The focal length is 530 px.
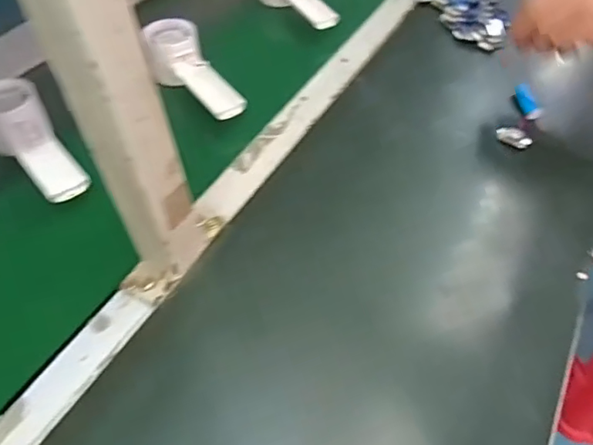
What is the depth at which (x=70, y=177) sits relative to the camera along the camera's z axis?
0.51 meters

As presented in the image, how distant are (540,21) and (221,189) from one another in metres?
0.36

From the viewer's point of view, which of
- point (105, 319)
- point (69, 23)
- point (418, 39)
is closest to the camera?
point (69, 23)

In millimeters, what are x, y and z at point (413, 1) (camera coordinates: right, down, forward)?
(167, -314, 726)

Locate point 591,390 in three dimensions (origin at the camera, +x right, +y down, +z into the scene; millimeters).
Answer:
(576, 327, 998)

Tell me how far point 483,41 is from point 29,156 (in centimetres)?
53.9

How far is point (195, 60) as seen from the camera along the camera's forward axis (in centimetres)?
60.7

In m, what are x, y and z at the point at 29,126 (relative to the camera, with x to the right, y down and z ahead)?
(-0.258, -0.095, 0.540)

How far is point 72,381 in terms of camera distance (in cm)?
40.7

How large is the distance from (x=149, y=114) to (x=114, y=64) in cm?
4.3

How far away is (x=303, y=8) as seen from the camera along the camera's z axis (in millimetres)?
678

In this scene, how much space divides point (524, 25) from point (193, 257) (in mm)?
403

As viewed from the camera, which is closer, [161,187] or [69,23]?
[69,23]

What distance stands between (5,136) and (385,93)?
0.40m

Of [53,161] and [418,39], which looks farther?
[418,39]

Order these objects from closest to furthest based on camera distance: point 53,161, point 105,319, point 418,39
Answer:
1. point 105,319
2. point 53,161
3. point 418,39

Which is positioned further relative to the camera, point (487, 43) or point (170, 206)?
point (487, 43)

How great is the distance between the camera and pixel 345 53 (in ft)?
2.15

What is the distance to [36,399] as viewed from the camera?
398mm

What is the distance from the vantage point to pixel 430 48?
2.176 ft

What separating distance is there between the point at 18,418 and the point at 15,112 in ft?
0.97

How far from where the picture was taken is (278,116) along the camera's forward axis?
1.932ft

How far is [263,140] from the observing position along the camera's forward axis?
563 millimetres
